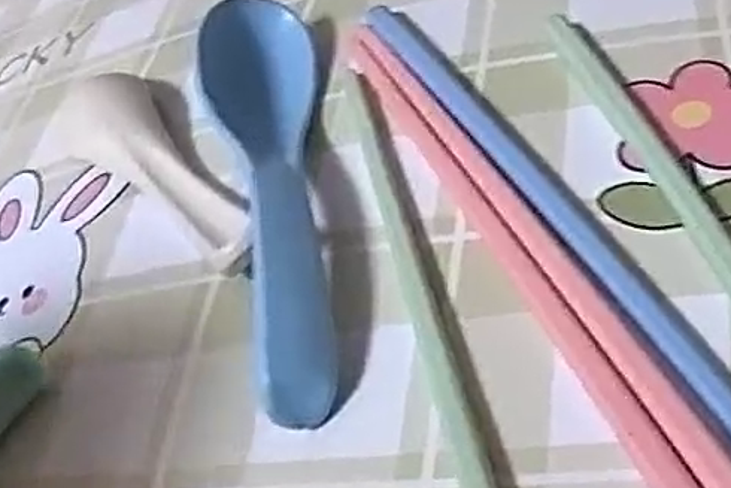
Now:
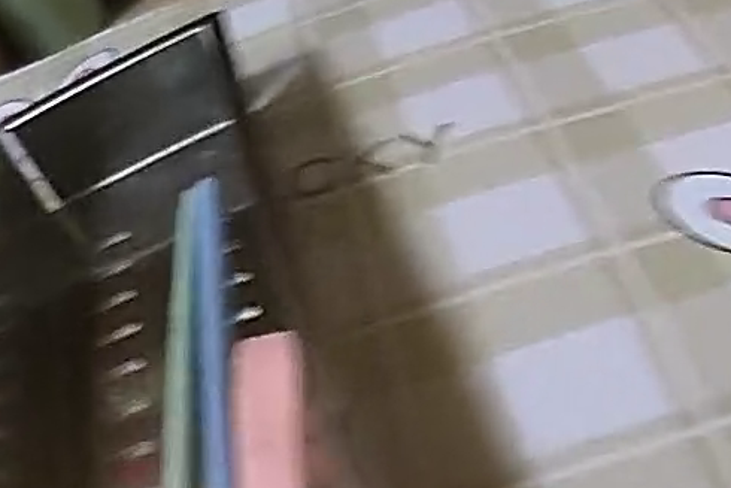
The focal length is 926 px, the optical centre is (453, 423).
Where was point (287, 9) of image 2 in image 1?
out of view
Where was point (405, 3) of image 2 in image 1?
out of view
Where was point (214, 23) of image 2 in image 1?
out of view
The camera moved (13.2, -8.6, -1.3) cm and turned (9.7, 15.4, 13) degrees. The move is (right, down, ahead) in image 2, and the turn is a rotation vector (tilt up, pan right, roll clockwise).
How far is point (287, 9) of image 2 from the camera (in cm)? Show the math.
In image 1: out of view, so can't triangulate
Depth ≈ 36.8 cm
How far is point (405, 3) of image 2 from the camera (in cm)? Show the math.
In image 1: out of view, so can't triangulate
Depth ≈ 34.5 cm
